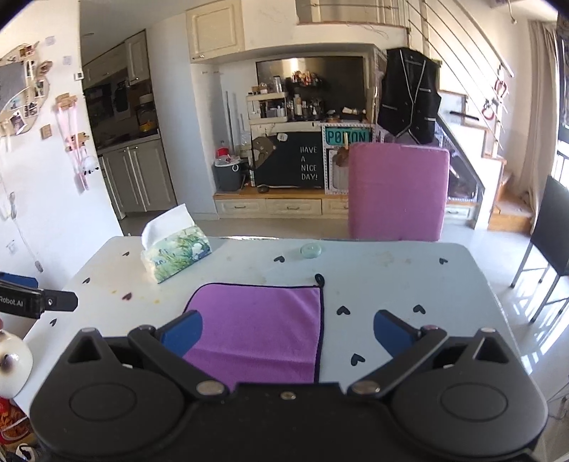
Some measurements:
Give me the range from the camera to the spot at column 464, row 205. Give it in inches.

About 76.8 inches

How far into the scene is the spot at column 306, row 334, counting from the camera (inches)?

About 18.1 inches

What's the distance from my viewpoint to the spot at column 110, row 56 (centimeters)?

About 165.5 centimeters

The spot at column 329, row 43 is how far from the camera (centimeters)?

About 146.7 centimeters

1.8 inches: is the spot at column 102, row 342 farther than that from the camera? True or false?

True

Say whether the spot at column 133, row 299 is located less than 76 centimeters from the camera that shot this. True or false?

True

